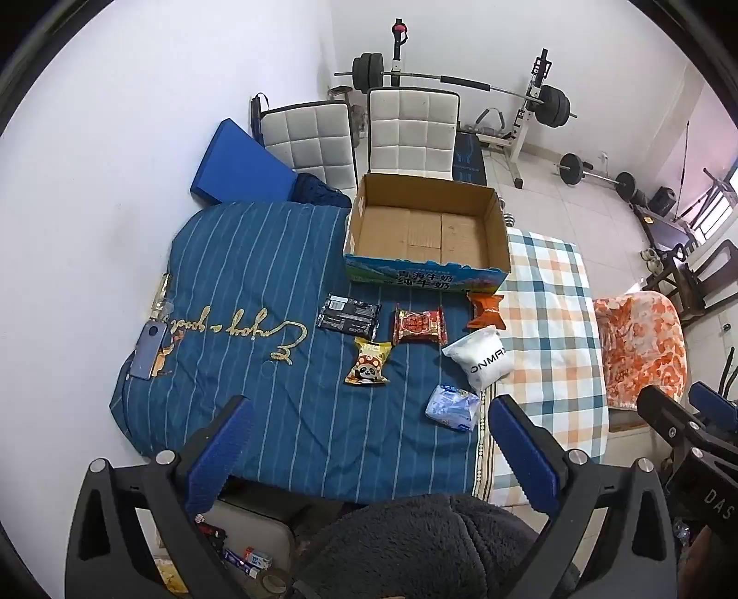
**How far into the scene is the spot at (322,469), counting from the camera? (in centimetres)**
About 46.6 centimetres.

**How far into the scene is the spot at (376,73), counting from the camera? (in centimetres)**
About 132.7 centimetres.

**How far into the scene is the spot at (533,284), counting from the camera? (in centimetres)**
About 60.9 centimetres.

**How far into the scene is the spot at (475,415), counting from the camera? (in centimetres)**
About 48.2 centimetres.

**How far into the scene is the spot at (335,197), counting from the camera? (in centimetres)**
About 109.9 centimetres.

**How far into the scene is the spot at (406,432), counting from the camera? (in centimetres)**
About 49.4 centimetres.

